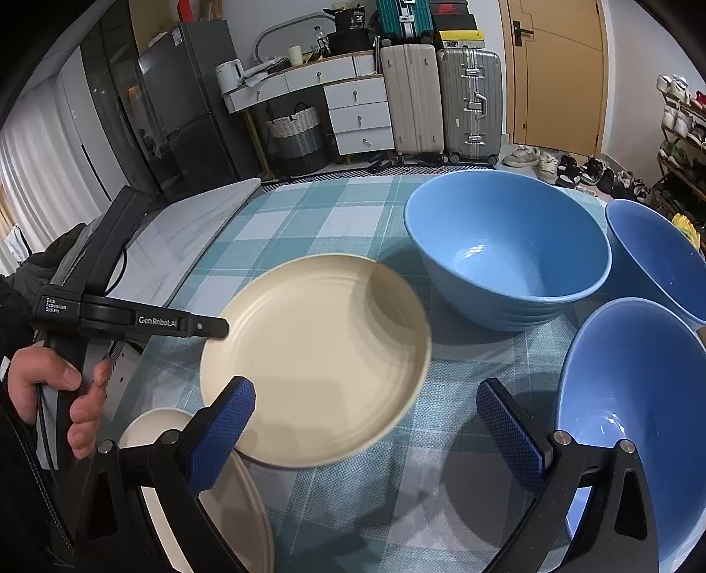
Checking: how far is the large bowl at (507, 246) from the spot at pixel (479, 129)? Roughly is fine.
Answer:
1412 millimeters
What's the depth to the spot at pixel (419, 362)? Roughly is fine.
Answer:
194 millimeters
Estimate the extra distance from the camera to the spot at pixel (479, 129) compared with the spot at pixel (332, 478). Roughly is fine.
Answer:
1030 millimeters
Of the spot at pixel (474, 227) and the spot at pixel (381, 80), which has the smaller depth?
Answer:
the spot at pixel (474, 227)
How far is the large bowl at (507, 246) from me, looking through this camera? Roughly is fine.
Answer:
247 millimeters
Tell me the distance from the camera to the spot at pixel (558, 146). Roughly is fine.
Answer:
1470 millimeters
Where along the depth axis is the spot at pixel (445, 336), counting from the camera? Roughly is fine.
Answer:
219 millimeters
